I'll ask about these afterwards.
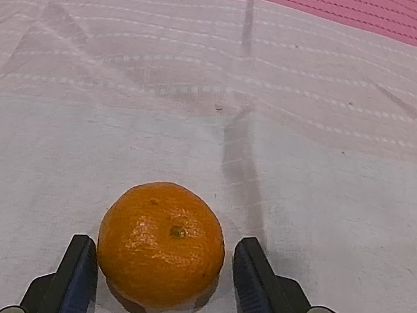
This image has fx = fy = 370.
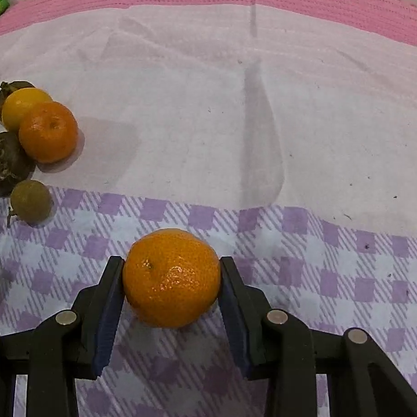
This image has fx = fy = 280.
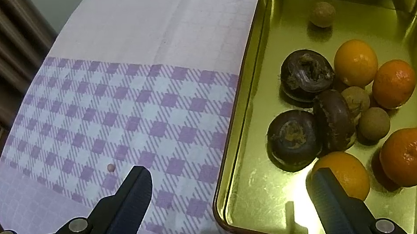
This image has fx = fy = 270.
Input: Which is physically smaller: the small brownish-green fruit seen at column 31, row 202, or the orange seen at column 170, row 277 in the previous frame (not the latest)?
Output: The small brownish-green fruit.
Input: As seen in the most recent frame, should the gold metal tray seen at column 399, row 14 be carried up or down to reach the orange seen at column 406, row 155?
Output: Down.
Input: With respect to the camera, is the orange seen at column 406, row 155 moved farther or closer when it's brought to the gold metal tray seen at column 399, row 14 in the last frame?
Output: Farther.
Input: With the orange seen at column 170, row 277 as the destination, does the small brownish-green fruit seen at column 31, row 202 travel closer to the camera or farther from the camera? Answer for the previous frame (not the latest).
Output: Closer.
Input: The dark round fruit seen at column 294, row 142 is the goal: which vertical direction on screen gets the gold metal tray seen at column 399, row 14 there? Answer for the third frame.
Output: Down.
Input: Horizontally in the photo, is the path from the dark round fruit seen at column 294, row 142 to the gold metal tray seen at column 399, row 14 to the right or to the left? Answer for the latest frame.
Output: Right.
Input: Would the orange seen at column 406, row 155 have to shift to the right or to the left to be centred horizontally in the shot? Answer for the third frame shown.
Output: Left.
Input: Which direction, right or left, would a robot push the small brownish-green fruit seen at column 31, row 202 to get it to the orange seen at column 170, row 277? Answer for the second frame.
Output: Right.
